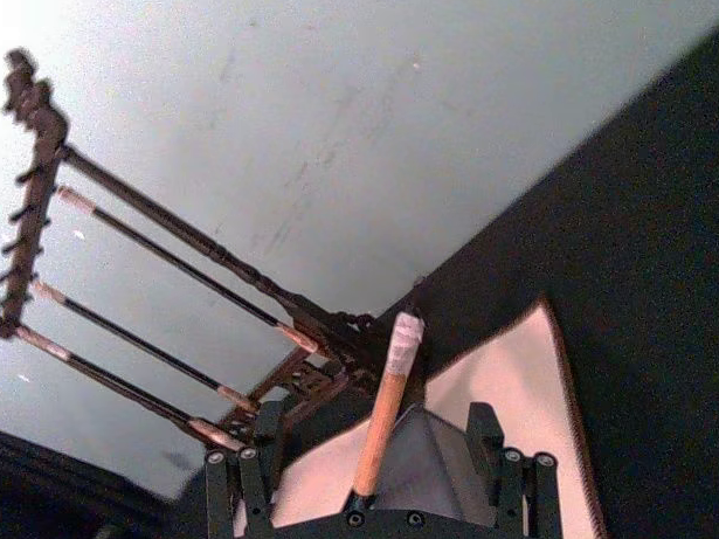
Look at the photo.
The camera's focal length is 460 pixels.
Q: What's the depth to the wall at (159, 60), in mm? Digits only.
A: 416
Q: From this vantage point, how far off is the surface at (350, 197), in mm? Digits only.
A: 478
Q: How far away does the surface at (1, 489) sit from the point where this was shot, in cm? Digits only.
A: 92.3
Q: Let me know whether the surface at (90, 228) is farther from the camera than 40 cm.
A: yes
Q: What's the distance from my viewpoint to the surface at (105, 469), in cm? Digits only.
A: 101.2
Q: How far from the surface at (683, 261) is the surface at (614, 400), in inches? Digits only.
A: 3.3
